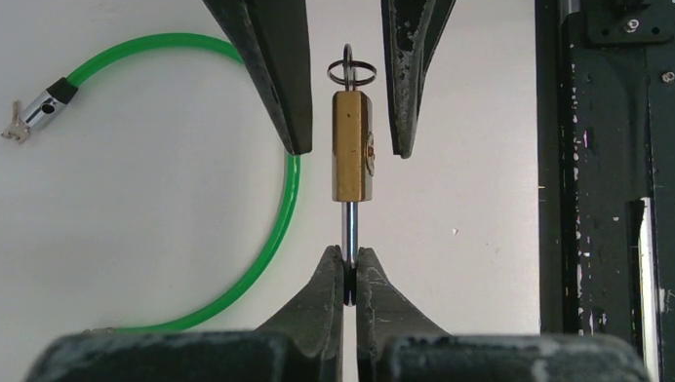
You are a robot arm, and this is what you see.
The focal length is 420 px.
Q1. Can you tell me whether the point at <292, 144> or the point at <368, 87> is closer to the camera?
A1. The point at <292, 144>

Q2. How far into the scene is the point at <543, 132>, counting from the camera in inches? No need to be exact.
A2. 14 in

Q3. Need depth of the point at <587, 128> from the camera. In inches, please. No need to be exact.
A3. 14 in

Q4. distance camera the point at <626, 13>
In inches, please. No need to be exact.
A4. 14 in

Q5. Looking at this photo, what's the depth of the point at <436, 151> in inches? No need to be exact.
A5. 15 in

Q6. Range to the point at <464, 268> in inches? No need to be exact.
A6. 14 in

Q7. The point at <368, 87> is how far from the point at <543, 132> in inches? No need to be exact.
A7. 6 in

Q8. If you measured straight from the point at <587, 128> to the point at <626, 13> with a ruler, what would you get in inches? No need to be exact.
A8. 4 in

